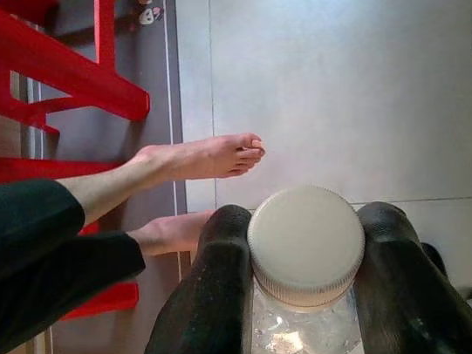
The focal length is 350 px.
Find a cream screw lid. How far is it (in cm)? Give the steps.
Position in the image: (304, 231)
Endpoints: (297, 188), (319, 307)
Size in pixels = √((319 − 297)² + (307 − 188)²) = 121 px
Physical size ≈ 3.0 cm
Depth = focal length × physical size ÷ size in pixels = 350 × 3.0 ÷ 121 = 8.7 cm
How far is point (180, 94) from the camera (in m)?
0.793
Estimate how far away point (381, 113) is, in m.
0.644
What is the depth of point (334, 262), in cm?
8.0
